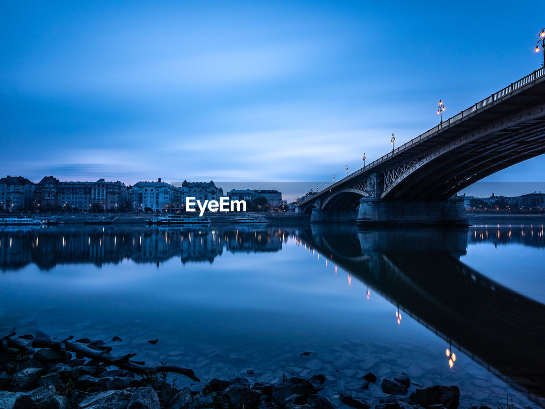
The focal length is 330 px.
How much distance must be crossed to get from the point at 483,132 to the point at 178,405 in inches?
1340

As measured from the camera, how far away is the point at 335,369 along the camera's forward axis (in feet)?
19.5

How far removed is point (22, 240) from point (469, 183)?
58.8 meters

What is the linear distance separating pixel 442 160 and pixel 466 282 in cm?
2884

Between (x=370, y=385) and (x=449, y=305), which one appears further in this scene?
(x=449, y=305)

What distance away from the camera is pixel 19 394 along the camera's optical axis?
413cm

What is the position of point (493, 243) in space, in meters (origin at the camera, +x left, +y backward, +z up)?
(-21.49, -32.64, -3.77)

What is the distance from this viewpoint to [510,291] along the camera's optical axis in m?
12.4

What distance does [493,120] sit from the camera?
28.9 meters

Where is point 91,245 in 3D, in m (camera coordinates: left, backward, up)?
(16.89, -30.03, -3.82)

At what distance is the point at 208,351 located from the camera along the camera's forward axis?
664cm

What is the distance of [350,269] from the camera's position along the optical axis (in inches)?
680

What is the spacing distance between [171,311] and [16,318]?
13.8ft

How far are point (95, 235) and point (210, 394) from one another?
4364cm

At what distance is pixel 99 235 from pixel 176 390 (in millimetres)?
44212

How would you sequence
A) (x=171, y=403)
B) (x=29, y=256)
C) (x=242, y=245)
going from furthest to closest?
(x=242, y=245), (x=29, y=256), (x=171, y=403)

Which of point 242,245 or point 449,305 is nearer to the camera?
point 449,305

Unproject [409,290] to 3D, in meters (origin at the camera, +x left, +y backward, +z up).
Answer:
(-5.06, -12.31, -3.21)

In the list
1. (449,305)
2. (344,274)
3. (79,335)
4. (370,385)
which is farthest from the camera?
(344,274)

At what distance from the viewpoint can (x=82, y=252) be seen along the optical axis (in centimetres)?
2451

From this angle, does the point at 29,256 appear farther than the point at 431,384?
Yes

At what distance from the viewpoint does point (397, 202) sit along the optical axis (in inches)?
2113

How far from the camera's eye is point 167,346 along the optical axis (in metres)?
6.91
